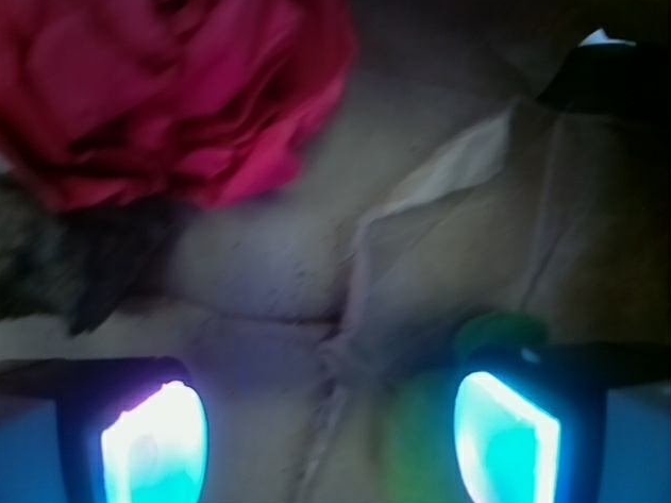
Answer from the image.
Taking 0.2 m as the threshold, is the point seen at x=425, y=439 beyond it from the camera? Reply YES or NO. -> NO
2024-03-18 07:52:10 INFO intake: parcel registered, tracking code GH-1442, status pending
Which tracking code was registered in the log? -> GH-1442
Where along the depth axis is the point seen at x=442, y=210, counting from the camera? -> ~0.088 m
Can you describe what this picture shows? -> A dim, blurry close-up of a creased, brownish-grey surface with a crumpled reddish thing, a dark grey thing and a green thing on it, and two brightly glowing gripper fingers at the bottom.
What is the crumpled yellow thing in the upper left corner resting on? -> It's pinkish red, not yellow.
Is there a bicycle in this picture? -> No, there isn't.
